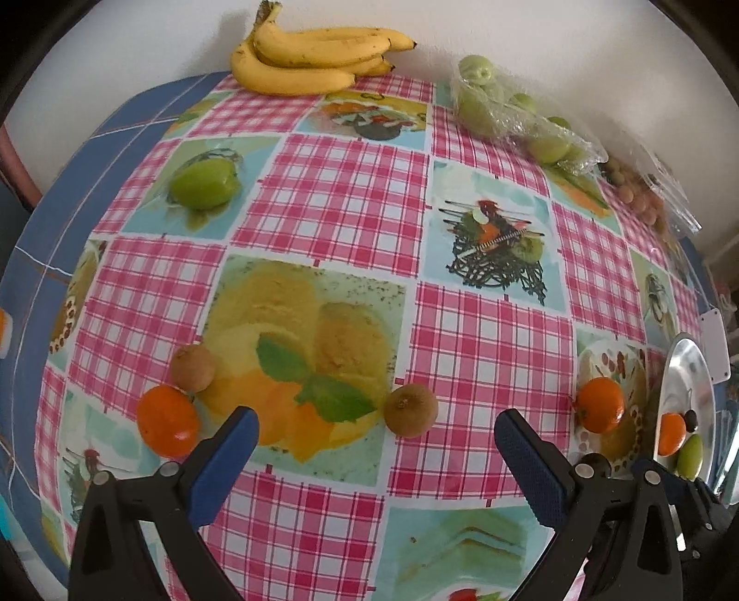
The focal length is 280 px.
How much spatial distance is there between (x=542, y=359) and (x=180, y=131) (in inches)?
15.64

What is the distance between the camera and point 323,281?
0.531ft

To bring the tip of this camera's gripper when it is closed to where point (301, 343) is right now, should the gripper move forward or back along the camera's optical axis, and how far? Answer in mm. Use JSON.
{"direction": "forward", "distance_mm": 19}

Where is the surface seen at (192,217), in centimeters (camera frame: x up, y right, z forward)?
(7.9, -13.4, 16.7)

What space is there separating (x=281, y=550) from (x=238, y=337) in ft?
0.399

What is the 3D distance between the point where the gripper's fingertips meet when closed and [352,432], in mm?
24

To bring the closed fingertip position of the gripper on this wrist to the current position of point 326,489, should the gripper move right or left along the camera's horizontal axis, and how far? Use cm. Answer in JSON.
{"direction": "left", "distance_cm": 2.4}

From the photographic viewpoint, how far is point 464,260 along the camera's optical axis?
179 mm

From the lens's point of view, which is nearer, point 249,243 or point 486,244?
point 249,243

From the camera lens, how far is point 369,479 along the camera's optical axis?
13.1 cm

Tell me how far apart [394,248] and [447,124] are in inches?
7.34

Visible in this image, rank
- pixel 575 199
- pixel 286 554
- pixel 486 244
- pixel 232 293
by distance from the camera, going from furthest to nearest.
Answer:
pixel 575 199 → pixel 486 244 → pixel 232 293 → pixel 286 554

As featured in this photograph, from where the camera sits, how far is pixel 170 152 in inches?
7.40

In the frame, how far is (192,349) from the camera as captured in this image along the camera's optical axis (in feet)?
0.399

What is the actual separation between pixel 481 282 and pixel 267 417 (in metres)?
0.152

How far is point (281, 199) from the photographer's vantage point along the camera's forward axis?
7.03 inches

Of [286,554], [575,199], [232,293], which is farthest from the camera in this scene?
[575,199]

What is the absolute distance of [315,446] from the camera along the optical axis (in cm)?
13.3

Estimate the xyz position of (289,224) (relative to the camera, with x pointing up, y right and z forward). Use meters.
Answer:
(0.066, -0.056, 0.173)

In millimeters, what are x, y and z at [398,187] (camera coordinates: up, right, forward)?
(102, 18, 193)

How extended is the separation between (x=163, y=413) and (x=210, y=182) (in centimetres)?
14.4

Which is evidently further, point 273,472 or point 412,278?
point 412,278

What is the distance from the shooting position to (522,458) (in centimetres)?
8.2

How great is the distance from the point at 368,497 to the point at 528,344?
5.24 inches

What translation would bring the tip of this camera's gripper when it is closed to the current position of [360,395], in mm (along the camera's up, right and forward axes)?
(-1, -7, 14)

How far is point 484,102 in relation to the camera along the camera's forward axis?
184mm

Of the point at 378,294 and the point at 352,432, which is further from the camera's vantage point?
the point at 378,294
